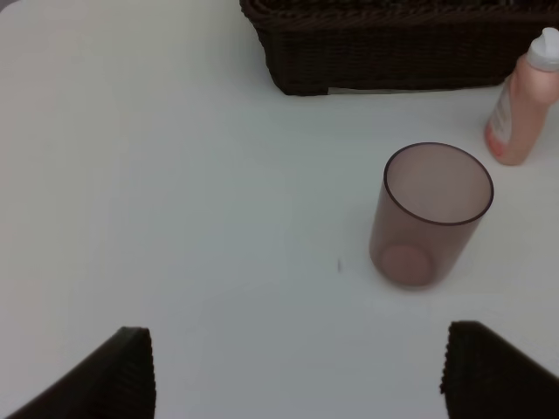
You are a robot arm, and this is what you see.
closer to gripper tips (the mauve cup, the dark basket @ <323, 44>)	The mauve cup
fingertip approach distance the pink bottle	12.6 inches
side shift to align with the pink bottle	Right 7.5 inches
